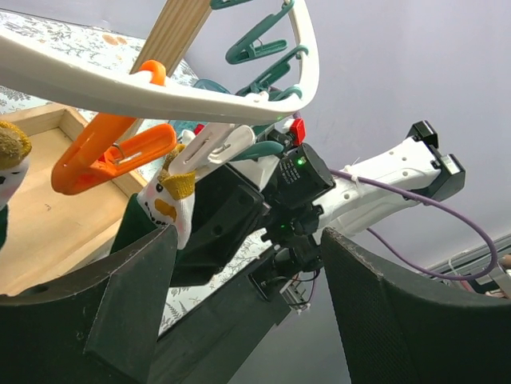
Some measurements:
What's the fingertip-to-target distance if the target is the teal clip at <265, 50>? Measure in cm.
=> My estimate: 19.9 centimetres.
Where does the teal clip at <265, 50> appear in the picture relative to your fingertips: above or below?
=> In the picture, the teal clip at <265, 50> is above the fingertips.
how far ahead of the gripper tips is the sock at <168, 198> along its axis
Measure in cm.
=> 5.1 centimetres along the approach axis.
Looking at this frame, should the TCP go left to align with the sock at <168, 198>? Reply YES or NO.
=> YES.
